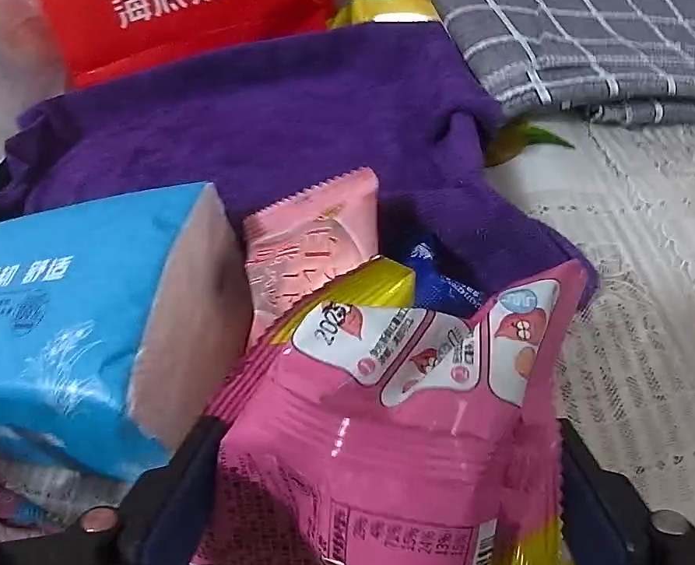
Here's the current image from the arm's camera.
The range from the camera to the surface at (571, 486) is 8.0 centimetres.
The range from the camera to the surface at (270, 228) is 15.8 centimetres.
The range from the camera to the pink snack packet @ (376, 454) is 7.8 centimetres.
